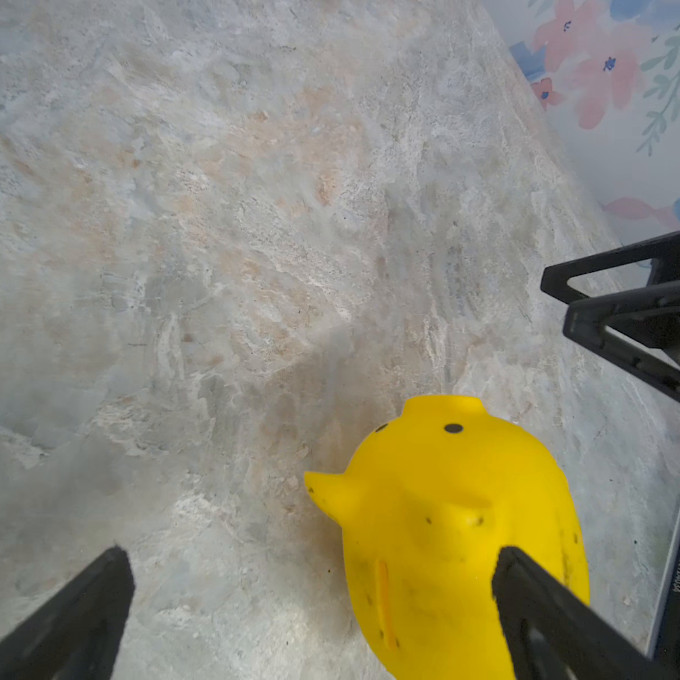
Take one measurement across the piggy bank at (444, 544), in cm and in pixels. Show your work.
Real size ≈ 9.5 cm
Opposite edges: (347, 582), (570, 496)
Apparent size = sqrt((570 - 347)^2 + (582 - 496)^2) = 239 px
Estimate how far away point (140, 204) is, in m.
0.199
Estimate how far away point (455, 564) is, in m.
0.126
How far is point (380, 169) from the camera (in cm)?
29.5
